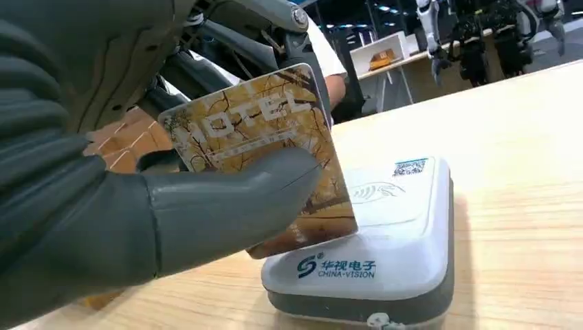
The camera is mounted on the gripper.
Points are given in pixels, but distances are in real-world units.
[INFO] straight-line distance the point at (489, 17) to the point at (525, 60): 320 mm
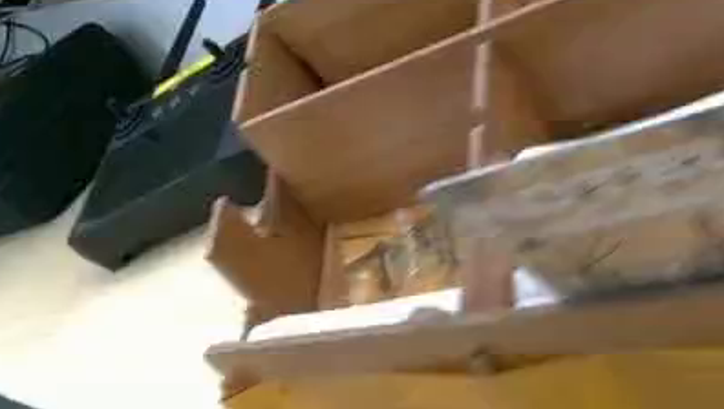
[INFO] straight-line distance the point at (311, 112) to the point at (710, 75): 110 mm
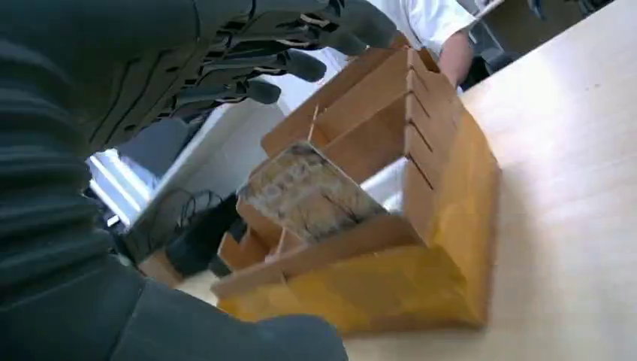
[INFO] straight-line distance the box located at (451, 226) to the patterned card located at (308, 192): 63 mm
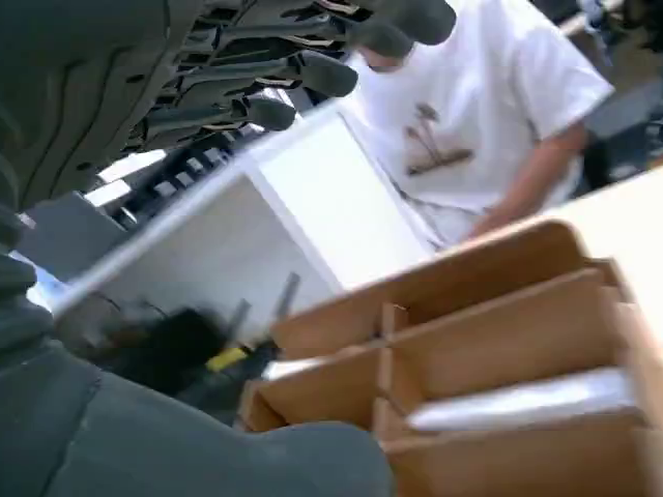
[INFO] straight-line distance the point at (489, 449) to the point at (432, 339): 52 mm
